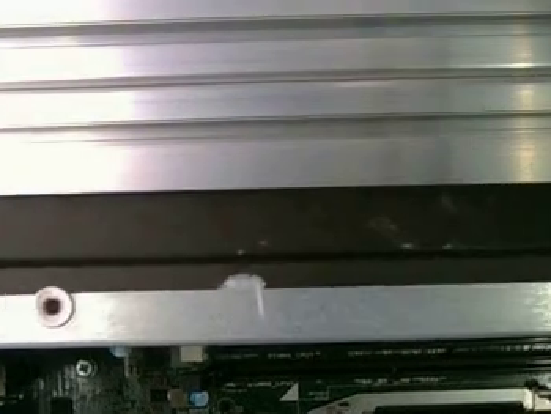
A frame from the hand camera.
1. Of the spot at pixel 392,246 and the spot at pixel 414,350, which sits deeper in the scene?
The spot at pixel 414,350
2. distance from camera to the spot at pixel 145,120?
Approx. 256 millimetres
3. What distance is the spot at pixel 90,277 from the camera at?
Approx. 75 millimetres
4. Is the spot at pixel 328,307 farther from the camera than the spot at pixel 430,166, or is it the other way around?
The spot at pixel 430,166
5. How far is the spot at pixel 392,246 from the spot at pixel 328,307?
Approx. 11 millimetres
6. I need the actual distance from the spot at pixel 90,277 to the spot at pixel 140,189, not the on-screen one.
Approx. 182 millimetres
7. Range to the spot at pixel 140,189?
Approx. 254 millimetres
